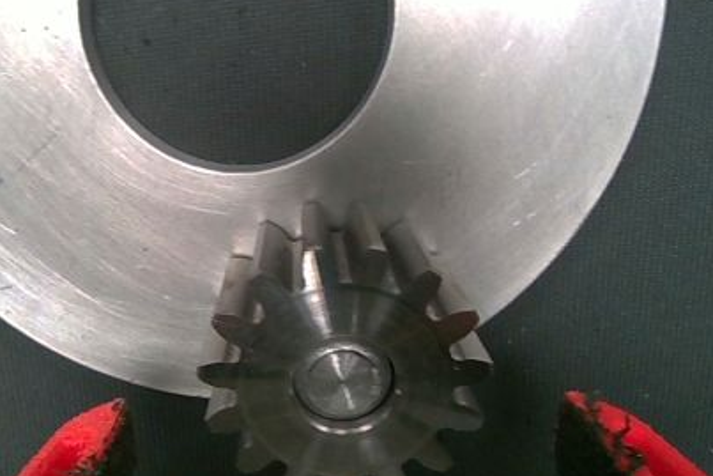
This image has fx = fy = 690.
How far away from the viewer does the silver carrier disc located at (529, 87) sit? Roughly is fine. Say it as you would aloud. eleven centimetres
What depth would a depth sensor at the camera report for the pin located at (344, 381)? Roughly is fine. Say it as you would aloud. ten centimetres
